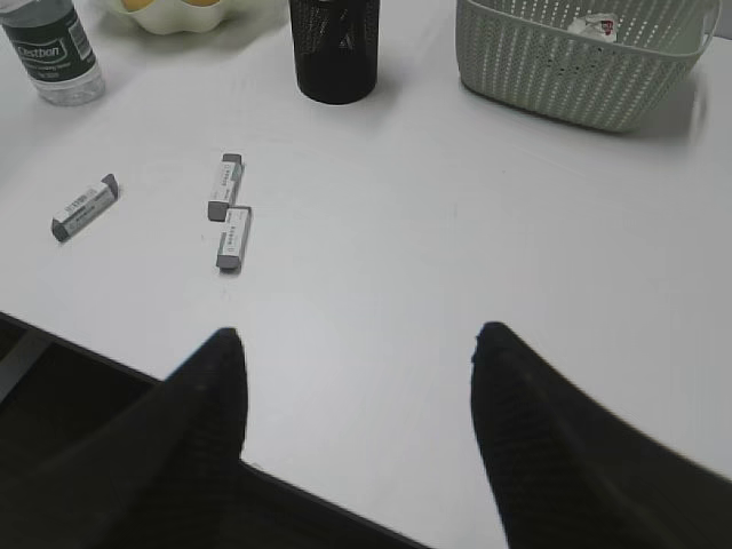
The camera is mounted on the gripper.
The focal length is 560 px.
(1) How do I reposition the tool tip sideways and up or down so it's aimed at the pen holder at 334,31?
(A) 0.015 metres to the left; 0.048 metres up
(B) 0.015 metres to the left; 0.048 metres down
Solution: (A) 0.015 metres to the left; 0.048 metres up
(2) Is the basket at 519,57 at a distance of less than 0.8 metres from the tips of the gripper fingers?
(A) No
(B) Yes
Solution: (B) Yes
(3) Ignoring left-right and up-down, how far ahead of the fingers along the gripper's pointing direction is the pen holder at 334,31?
(A) 0.392 metres
(B) 0.107 metres
(C) 0.205 metres
Solution: (A) 0.392 metres
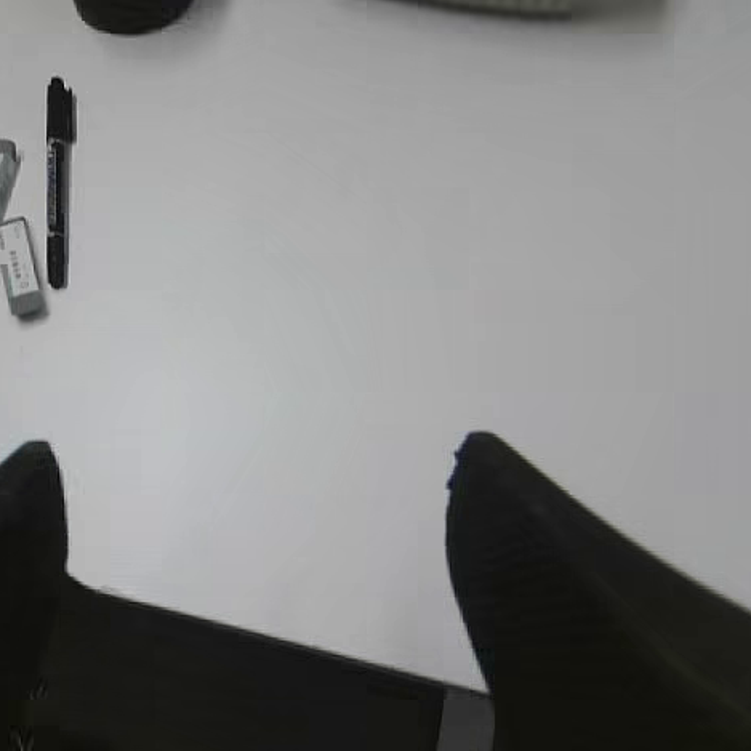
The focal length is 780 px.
(4) How do I reposition the tool tip sideways and up or down so it's aimed at the pen holder at 116,7?
(A) 0.075 metres to the right; 0.058 metres up
(B) 0.075 metres to the right; 0.058 metres down
(C) 0.075 metres to the left; 0.058 metres down
(D) 0.075 metres to the left; 0.058 metres up
Solution: (D) 0.075 metres to the left; 0.058 metres up
(5) Ignoring left-right and up-down, how far ahead of the fingers along the gripper's pointing direction is the pen holder at 116,7?
(A) 0.240 metres
(B) 0.399 metres
(C) 0.145 metres
(D) 0.087 metres
Solution: (B) 0.399 metres
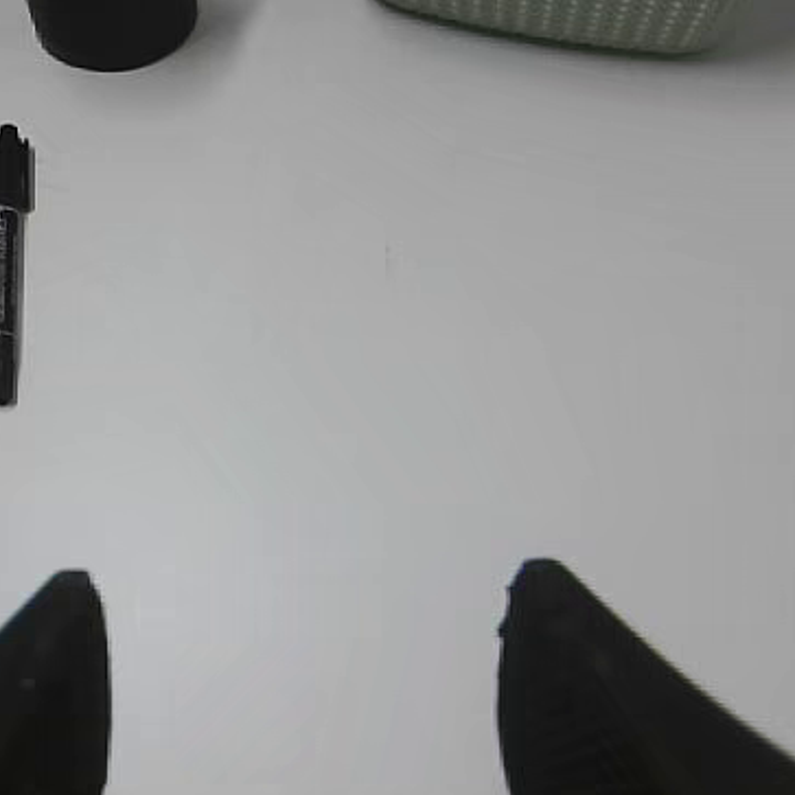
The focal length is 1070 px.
(6) How do I reposition the tool tip sideways and up or down so it's aimed at the pen holder at 112,7?
(A) 0.076 metres to the left; 0.046 metres up
(B) 0.076 metres to the right; 0.046 metres up
(C) 0.076 metres to the right; 0.046 metres down
(D) 0.076 metres to the left; 0.046 metres down
Solution: (A) 0.076 metres to the left; 0.046 metres up
(7) Ignoring left-right and up-down, how far ahead of the fingers along the gripper's pointing direction is the pen holder at 112,7?
(A) 0.629 metres
(B) 0.394 metres
Solution: (B) 0.394 metres
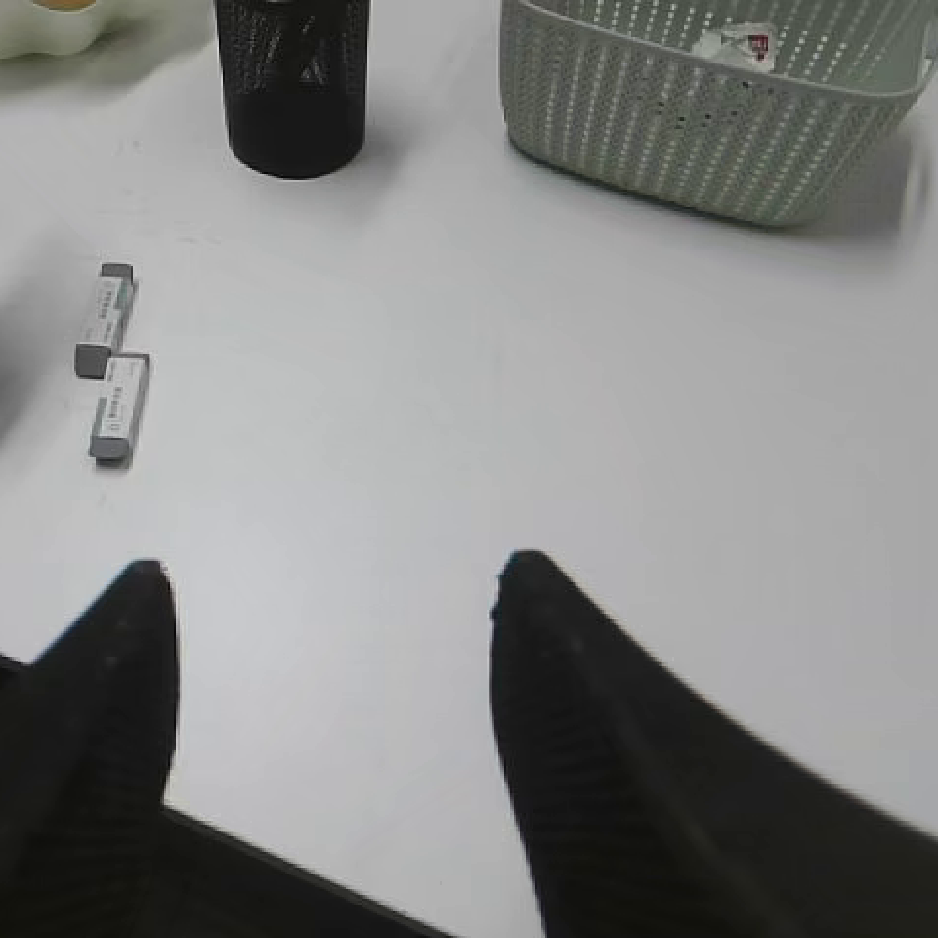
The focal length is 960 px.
(8) How do I reposition the tool tip sideways and up or down so it's aimed at the basket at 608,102?
(A) 0.136 metres to the right; 0.027 metres up
(B) 0.136 metres to the left; 0.027 metres up
(C) 0.136 metres to the right; 0.027 metres down
(D) 0.136 metres to the left; 0.027 metres down
Solution: (A) 0.136 metres to the right; 0.027 metres up
(9) Ignoring left-right and up-down, how far ahead of the fingers along the gripper's pointing direction is the basket?
(A) 0.113 metres
(B) 0.383 metres
(C) 0.208 metres
Solution: (B) 0.383 metres
